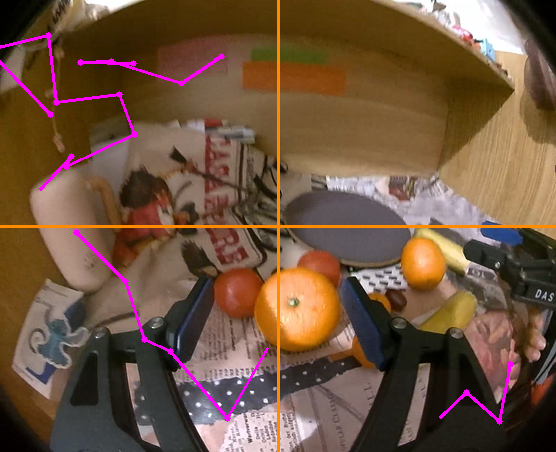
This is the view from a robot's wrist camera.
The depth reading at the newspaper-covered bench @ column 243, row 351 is 5.7 inches.
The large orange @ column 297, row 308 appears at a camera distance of 5.4 inches.
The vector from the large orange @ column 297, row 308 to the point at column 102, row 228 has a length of 11.3 inches.
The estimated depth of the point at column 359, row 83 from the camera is 13.9 inches.
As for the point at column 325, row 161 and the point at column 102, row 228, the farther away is the point at column 325, row 161.
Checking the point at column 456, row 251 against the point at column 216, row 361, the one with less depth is the point at column 216, row 361.
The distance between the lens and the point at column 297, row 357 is 5.7 inches.
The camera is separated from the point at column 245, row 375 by 5.0 inches.
